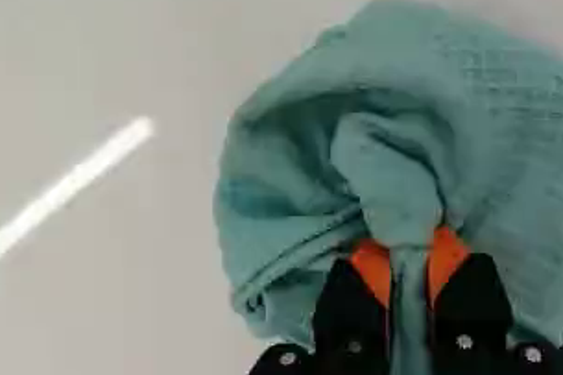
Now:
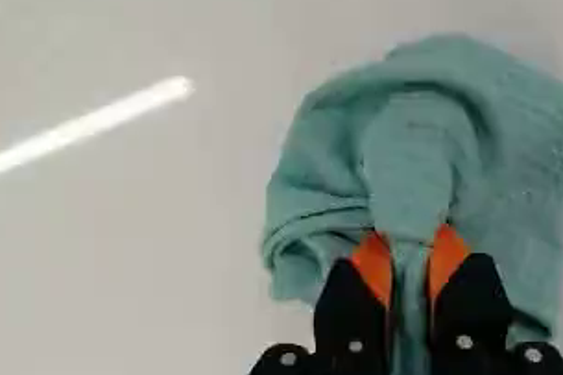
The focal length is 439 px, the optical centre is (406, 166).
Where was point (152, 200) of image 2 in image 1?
out of view
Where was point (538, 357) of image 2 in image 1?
on the gripper
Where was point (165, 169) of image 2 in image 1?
out of view
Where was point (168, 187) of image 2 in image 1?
out of view
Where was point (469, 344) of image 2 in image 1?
on the gripper
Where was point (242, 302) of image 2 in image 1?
out of view
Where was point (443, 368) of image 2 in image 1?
on the gripper
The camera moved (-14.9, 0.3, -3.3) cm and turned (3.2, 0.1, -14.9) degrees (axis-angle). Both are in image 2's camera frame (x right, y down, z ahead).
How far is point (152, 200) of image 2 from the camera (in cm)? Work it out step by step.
In image 1: out of view, so can't triangulate
Depth ≈ 27.7 cm
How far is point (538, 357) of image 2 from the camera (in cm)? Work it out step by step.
In image 1: it moves with the camera, so can't triangulate
Depth ≈ 12.1 cm
